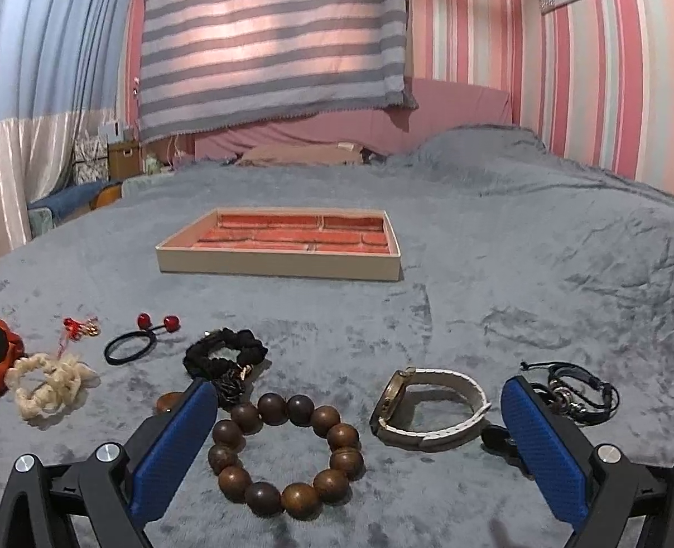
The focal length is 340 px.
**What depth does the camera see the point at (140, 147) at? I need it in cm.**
206.3

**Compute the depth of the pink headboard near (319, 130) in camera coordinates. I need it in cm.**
191.5

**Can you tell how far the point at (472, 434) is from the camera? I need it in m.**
0.207

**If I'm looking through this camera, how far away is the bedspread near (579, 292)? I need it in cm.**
35.7

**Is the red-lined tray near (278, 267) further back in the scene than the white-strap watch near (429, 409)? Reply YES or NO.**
YES.

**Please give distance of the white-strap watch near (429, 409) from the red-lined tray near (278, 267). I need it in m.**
0.264

